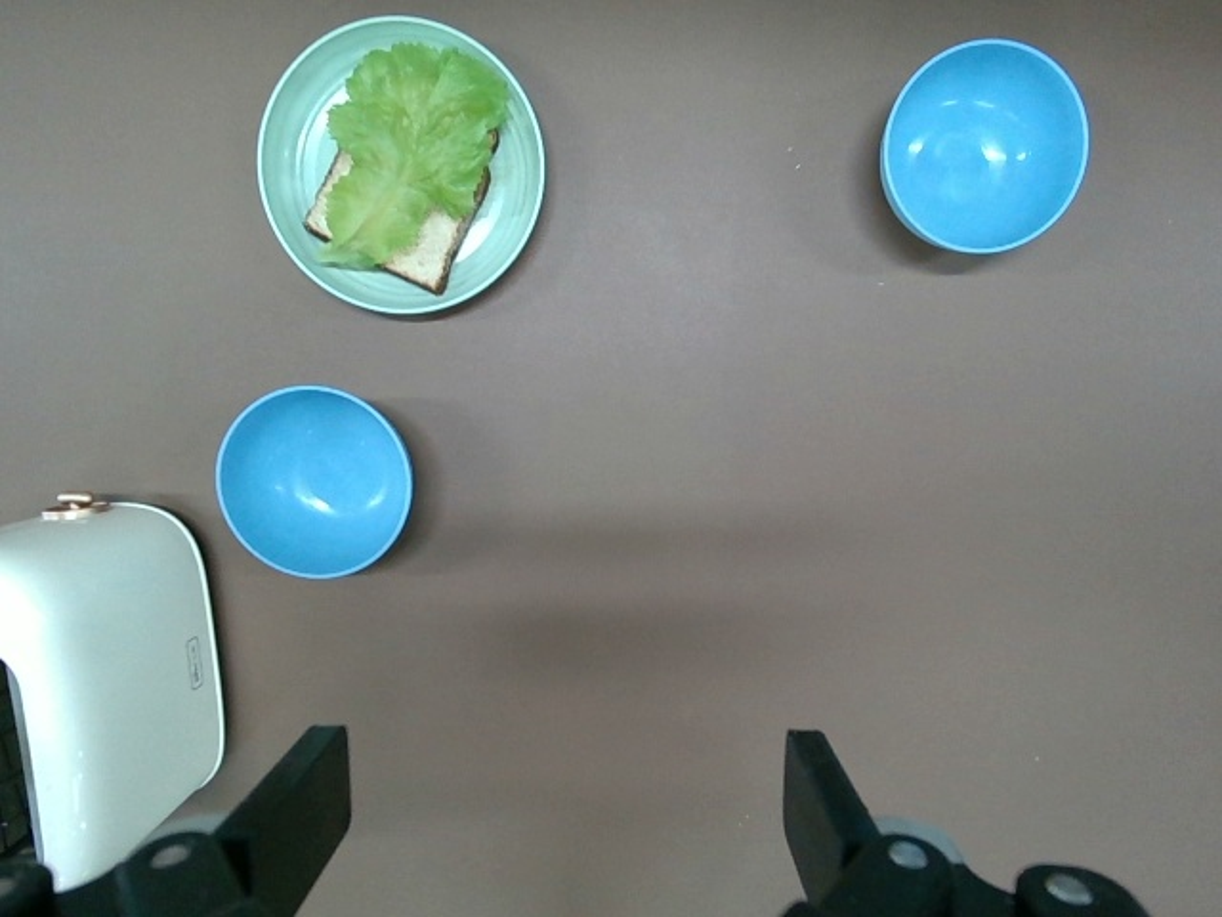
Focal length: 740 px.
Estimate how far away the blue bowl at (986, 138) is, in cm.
46.8
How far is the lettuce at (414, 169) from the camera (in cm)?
50.3
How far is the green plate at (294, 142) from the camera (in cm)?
50.9
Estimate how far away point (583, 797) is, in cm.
59.2
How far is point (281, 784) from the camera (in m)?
0.124
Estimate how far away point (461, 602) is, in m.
0.571
